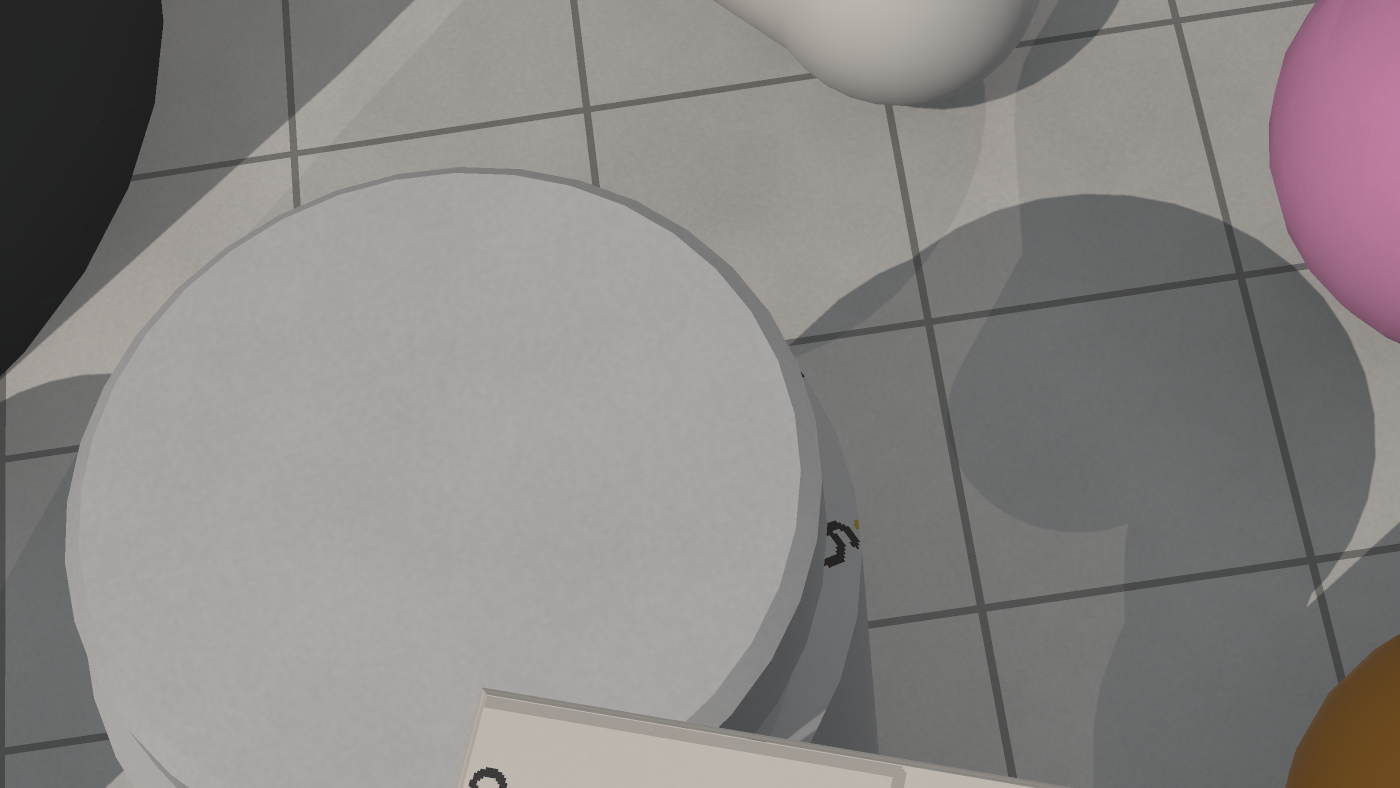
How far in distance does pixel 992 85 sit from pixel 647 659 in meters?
0.209

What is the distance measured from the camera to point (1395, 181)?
36.8 cm

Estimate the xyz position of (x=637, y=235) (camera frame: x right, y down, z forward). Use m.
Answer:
(-0.006, -0.016, 0.279)

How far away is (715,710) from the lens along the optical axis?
255 mm

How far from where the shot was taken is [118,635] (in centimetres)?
26.3

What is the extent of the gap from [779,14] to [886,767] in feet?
0.781

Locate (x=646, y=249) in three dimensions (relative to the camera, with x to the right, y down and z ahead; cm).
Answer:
(-0.6, -1.5, 27.8)

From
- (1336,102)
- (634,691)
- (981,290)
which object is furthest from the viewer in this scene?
(981,290)

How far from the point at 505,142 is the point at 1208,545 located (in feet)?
0.439

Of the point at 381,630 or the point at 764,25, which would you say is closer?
the point at 381,630

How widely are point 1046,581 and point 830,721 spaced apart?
0.130 metres

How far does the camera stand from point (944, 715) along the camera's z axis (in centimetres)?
39.4

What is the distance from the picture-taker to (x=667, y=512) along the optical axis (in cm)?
26.4

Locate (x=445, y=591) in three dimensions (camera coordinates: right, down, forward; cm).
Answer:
(-2.5, 1.9, 26.2)

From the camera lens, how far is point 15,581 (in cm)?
41.8

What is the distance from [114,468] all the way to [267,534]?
0.060 feet

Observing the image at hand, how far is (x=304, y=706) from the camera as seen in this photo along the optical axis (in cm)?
25.8

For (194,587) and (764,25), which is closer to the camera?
(194,587)

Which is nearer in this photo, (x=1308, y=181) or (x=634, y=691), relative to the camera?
(x=634, y=691)

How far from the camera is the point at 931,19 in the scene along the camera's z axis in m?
0.410

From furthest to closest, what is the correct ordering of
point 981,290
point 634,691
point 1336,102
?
point 981,290
point 1336,102
point 634,691

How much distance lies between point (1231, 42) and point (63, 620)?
0.688 ft

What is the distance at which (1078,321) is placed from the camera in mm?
422
